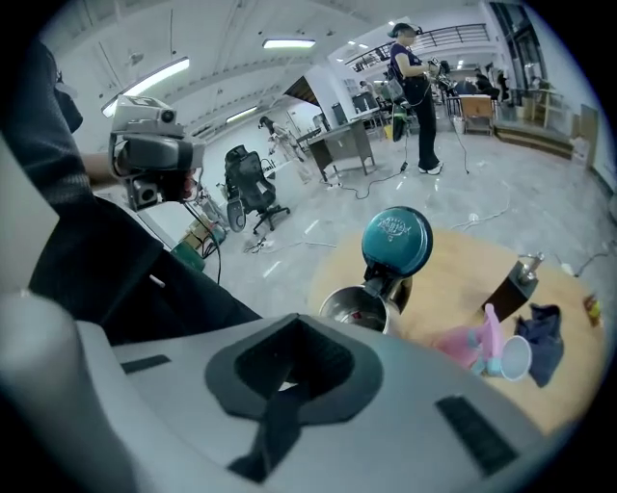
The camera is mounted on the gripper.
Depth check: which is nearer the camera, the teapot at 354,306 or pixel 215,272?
The teapot at 354,306 is closest.
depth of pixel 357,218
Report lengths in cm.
That's 141.7 cm.
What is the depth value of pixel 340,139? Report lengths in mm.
Its depth is about 1849 mm.
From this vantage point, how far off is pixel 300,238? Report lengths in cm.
Looks like 163.7 cm.
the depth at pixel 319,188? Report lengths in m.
2.392 m.
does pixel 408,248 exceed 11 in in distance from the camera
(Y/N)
N.
